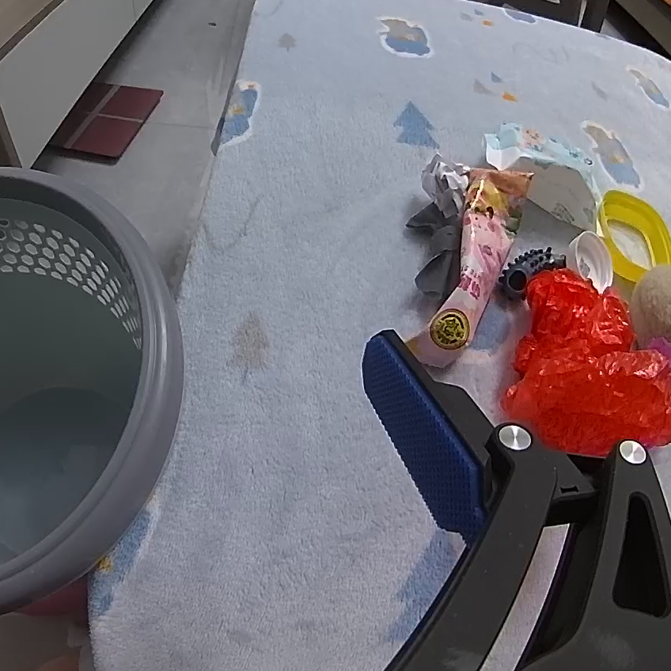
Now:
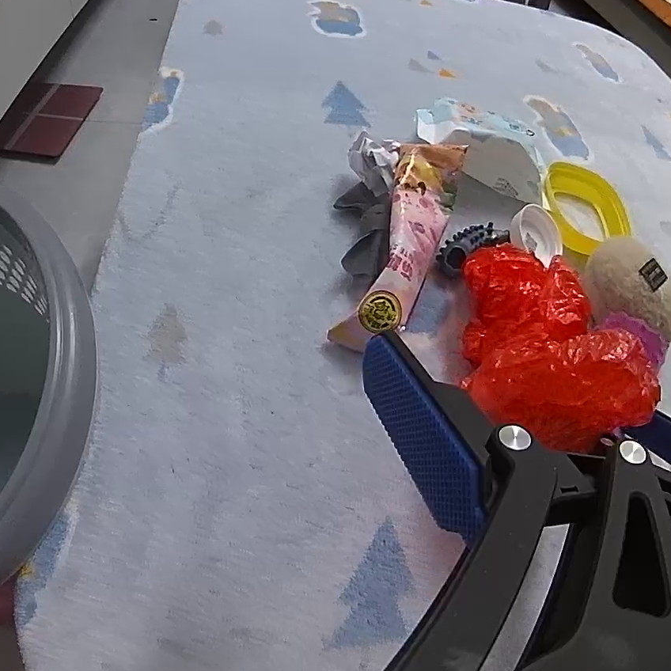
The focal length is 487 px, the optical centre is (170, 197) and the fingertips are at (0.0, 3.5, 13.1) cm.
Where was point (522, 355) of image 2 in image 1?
[564, 366]
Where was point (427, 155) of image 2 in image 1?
[495, 181]
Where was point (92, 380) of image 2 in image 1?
[179, 382]
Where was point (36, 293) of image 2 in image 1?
[115, 296]
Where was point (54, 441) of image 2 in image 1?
[145, 440]
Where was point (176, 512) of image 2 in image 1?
[252, 509]
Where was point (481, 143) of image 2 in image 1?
[544, 170]
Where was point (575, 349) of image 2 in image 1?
[611, 362]
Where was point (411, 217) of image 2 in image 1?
[480, 240]
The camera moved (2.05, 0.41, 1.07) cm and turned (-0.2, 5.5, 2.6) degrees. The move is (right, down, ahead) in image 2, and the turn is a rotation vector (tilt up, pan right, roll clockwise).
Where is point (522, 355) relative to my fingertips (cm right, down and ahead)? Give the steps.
Same point in image 1: (564, 366)
Lens distortion: too large to triangulate
Depth by eye: about 13.6 cm
Right of the camera: about 12.8 cm
Down from the camera: about 5.8 cm
Offset = (right, down, depth) - fingertips = (12.8, 5.8, 13.6) - (0.0, 3.5, 13.1) = (12.8, 2.3, 0.5) cm
Between the fingers? no
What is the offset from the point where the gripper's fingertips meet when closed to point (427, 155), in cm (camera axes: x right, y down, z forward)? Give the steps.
Same point in image 1: (495, 181)
Lens distortion: too large to triangulate
Depth by eye: about 23.4 cm
Right of the camera: about 13.8 cm
Down from the camera: about -2.2 cm
Offset = (right, down, depth) - fingertips = (13.8, -2.2, 23.4) - (0.0, 3.5, 13.1) = (13.8, -5.7, 10.3) cm
Between the fingers? no
